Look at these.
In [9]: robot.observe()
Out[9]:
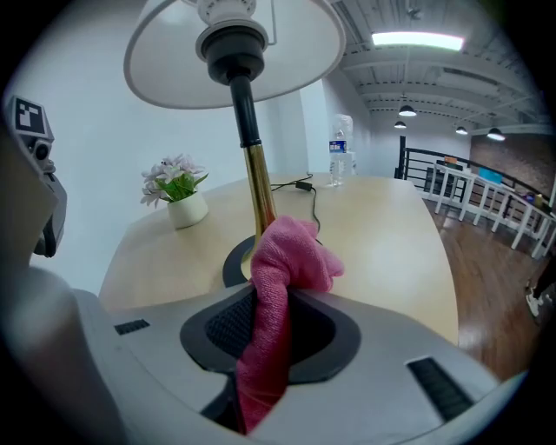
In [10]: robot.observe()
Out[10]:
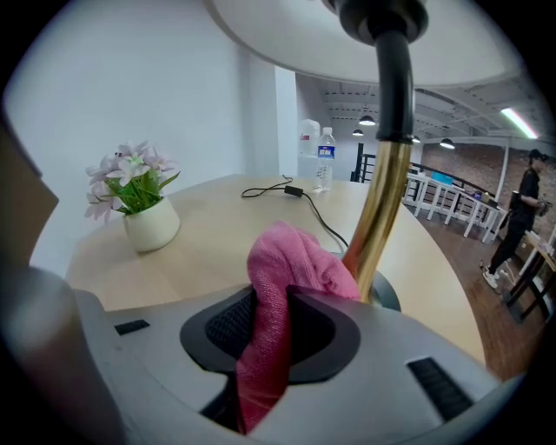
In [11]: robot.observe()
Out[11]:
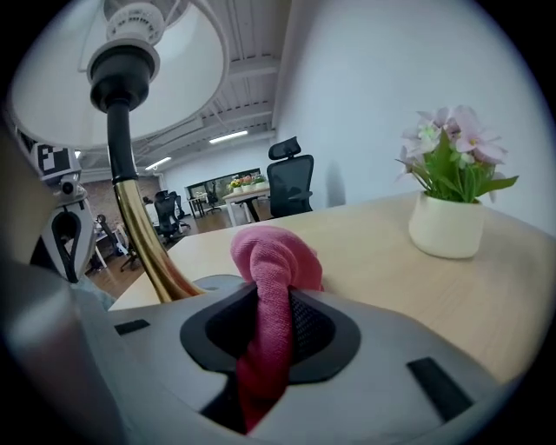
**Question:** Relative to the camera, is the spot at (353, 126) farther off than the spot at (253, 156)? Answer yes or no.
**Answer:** No

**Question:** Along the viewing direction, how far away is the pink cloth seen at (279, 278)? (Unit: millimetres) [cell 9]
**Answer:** 95 mm

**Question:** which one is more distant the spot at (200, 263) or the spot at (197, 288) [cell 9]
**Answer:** The spot at (200, 263)

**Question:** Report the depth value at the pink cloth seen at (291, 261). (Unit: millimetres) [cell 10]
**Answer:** 101 mm

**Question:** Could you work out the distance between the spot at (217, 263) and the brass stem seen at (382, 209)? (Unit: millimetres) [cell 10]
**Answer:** 201 mm

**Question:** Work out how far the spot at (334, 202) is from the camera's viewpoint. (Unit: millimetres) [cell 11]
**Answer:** 1353 mm

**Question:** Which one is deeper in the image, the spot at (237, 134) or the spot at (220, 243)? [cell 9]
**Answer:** The spot at (237, 134)

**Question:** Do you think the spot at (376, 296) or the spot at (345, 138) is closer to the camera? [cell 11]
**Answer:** The spot at (376, 296)

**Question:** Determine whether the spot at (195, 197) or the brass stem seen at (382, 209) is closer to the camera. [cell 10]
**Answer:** The brass stem seen at (382, 209)

